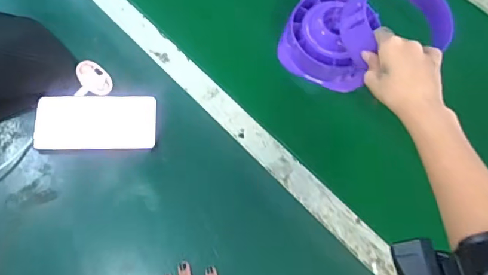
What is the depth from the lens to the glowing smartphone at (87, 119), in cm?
59.3
